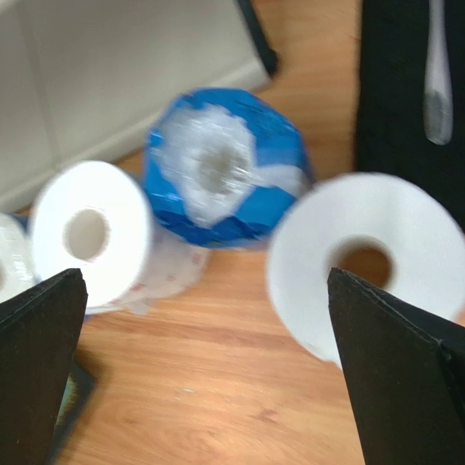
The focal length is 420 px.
From the lens, the white roll at 371,261 is about 240 mm away.
From the lens, the blue-topped roll at 225,170 is about 263 mm away.
The lateral shift required before the jaws line up with the blue-topped roll at 225,170 is 12 mm right.
The horizontal offset in the image from the tool tip to the white roll at 371,261 is 96 mm right.
